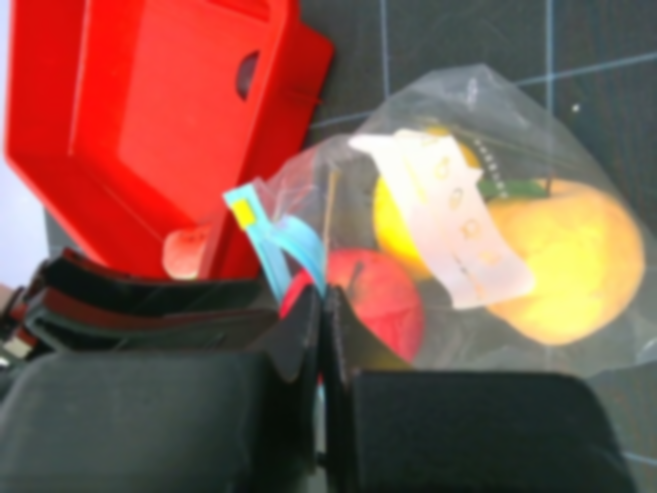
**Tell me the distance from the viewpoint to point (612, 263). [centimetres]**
18.2

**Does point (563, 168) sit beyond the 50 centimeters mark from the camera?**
no

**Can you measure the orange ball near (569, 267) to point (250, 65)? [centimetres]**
23.9

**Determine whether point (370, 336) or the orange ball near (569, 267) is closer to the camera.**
point (370, 336)

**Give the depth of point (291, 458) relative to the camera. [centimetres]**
6.1

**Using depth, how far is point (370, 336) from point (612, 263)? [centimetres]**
14.8

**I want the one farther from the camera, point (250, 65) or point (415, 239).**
point (250, 65)

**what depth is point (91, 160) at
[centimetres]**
54.9

